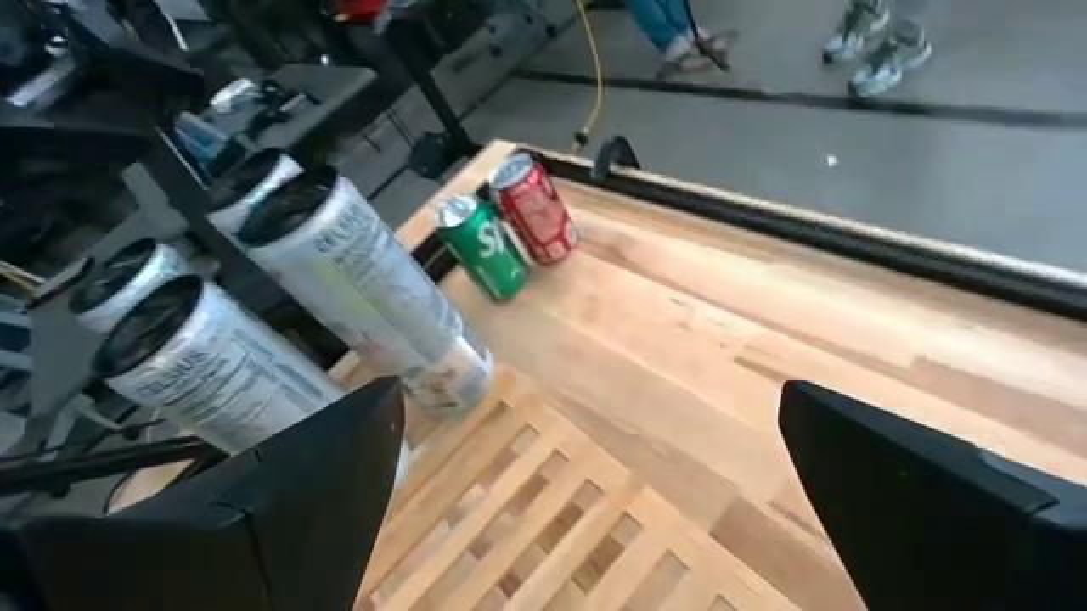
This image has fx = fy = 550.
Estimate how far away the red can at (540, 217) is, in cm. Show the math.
Real span ≈ 12.8 cm
Edge pixels: (504, 162), (566, 255)
Span in pixels = √((566 - 504)² + (255 - 162)²) = 112 px
Depth = focal length · real span / span in pixels = 550 · 12.8 / 112 = 62.9 cm
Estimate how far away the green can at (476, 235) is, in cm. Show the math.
Real span ≈ 13.1 cm
Edge pixels: (449, 198), (518, 291)
Span in pixels = √((518 - 449)² + (291 - 198)²) = 116 px
Depth = focal length · real span / span in pixels = 550 · 13.1 / 116 = 62.1 cm
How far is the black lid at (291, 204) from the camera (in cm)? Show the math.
Real span ≈ 5.2 cm
Edge pixels: (244, 242), (334, 170)
Span in pixels = √((334 - 244)² + (242 - 170)²) = 115 px
Depth = focal length · real span / span in pixels = 550 · 5.2 / 115 = 24.9 cm
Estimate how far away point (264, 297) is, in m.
0.582
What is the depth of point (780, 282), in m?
0.510
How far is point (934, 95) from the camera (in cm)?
175.4
